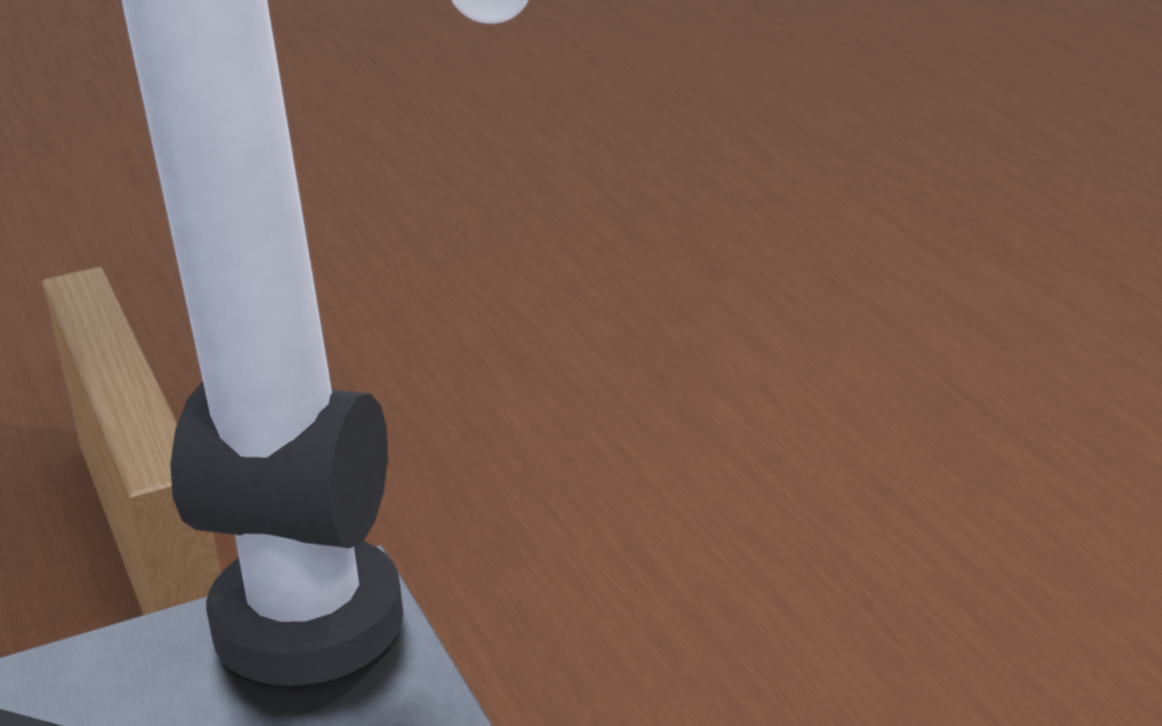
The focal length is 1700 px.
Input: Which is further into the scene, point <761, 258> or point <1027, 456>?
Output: point <761, 258>
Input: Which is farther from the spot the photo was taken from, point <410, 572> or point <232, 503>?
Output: point <410, 572>
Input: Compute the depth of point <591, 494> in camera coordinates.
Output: about 7.8 feet
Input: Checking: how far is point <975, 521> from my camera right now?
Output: about 7.5 feet
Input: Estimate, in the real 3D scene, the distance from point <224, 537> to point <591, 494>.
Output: about 1.7 feet
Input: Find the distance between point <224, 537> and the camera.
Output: about 7.7 feet
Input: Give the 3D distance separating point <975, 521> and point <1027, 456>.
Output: about 0.6 feet
